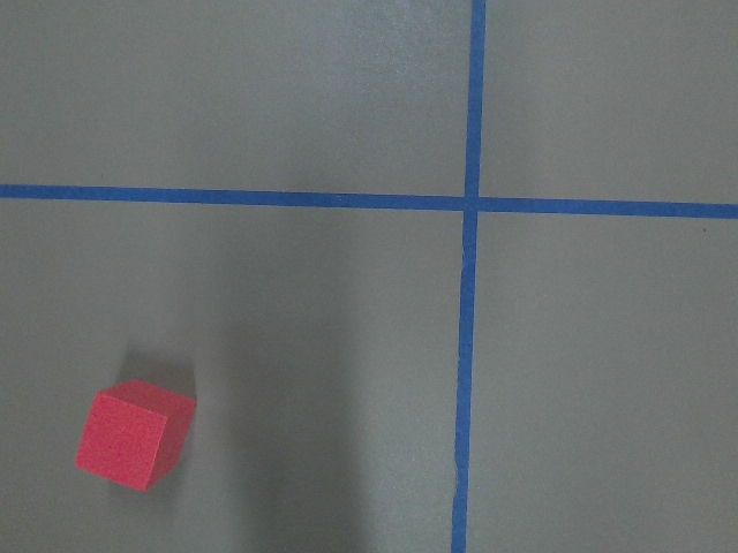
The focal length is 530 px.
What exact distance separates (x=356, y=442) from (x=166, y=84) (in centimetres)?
29.3

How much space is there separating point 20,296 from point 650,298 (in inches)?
17.84

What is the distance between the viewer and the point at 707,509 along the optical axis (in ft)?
1.20

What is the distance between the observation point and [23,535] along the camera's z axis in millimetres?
389

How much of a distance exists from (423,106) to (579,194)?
125 millimetres

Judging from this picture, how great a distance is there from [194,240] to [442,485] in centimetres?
24.9

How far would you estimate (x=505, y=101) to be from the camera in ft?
1.23

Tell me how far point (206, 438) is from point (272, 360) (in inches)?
2.92

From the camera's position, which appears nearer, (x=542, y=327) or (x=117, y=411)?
(x=117, y=411)

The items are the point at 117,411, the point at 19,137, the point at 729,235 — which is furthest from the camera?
the point at 19,137

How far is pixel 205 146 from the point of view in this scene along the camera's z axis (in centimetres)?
38.5

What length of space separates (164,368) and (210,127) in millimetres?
178

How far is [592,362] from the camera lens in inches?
14.59

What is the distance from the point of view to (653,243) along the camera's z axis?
0.37m

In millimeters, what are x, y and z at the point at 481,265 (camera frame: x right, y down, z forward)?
(79, -6, 375)

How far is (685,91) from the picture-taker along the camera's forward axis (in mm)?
368

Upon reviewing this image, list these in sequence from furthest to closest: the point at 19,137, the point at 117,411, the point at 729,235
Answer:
the point at 19,137, the point at 729,235, the point at 117,411

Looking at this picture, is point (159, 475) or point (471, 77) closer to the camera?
point (159, 475)

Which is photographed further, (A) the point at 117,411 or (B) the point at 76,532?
(B) the point at 76,532

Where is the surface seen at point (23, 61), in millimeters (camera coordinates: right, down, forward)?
(-256, -158, 392)

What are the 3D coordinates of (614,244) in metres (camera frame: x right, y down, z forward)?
(0.170, -0.021, 0.370)

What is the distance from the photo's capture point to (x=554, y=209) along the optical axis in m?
0.37

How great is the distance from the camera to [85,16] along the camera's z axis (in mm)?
390
